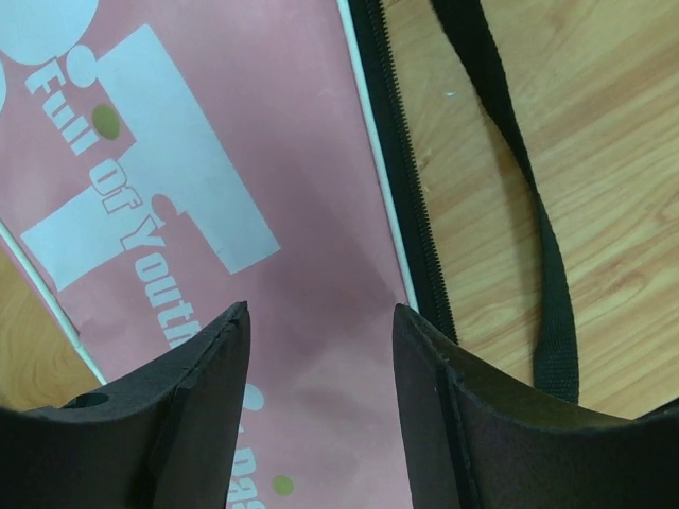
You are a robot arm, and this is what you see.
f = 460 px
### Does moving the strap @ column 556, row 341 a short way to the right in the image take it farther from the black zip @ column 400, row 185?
yes

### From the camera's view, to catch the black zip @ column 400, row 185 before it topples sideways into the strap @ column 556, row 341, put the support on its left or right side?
right

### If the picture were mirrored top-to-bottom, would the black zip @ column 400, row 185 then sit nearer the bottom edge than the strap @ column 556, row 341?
yes

